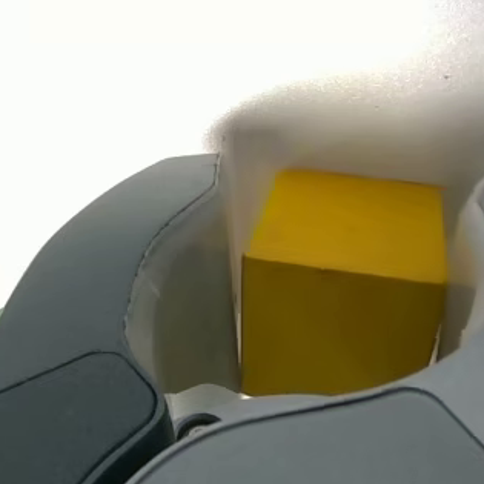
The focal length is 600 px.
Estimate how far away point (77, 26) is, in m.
0.147
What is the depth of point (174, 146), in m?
0.157
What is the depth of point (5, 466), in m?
0.064
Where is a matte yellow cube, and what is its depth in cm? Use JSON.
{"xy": [344, 280], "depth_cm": 11.4}
